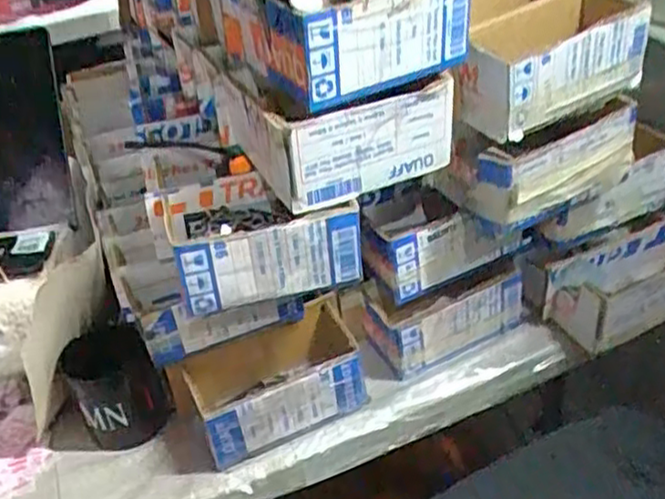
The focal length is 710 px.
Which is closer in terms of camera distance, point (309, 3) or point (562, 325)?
point (309, 3)

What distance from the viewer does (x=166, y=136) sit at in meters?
0.73

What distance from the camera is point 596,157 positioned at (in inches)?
24.91

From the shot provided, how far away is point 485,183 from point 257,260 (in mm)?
210

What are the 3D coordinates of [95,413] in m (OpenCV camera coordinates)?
(-0.226, 0.157, 0.676)

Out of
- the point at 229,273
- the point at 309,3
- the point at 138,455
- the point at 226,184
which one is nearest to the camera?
the point at 309,3

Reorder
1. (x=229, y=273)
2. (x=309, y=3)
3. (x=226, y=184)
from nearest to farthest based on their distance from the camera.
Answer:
(x=309, y=3)
(x=229, y=273)
(x=226, y=184)

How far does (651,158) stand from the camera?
721 millimetres

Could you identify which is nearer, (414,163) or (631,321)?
(414,163)

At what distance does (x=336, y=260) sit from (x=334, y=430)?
19.5 centimetres

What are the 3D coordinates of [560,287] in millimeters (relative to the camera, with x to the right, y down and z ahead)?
(235, 39, 730)

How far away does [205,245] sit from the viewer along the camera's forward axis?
546mm

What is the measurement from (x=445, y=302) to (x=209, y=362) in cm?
24.4

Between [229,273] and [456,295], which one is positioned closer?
[229,273]

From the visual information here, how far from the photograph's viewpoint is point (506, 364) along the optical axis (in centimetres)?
73.2

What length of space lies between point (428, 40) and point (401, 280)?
23.7 centimetres

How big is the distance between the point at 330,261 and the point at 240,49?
19.9 centimetres

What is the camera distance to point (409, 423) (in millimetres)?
695

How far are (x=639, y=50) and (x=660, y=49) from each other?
3.49 inches

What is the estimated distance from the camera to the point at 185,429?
69.7 centimetres

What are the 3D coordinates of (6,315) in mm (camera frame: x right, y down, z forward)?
(-339, 69, 737)

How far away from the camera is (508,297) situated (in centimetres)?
73.5

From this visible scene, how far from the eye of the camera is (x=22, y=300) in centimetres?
72.3
